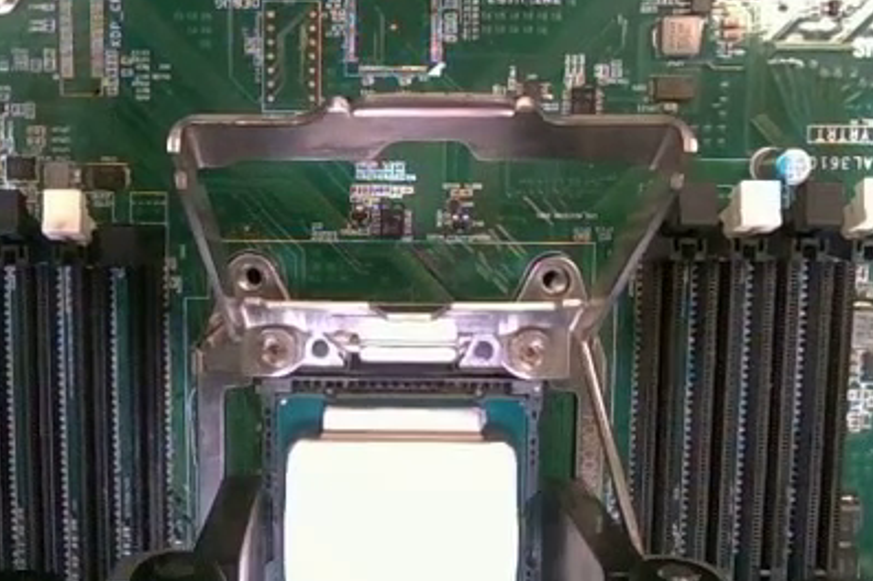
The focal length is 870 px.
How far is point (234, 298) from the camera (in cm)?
15.5
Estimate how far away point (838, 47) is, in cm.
15.3
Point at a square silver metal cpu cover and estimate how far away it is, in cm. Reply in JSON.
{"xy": [403, 502], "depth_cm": 15.5}
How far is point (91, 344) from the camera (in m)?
0.16
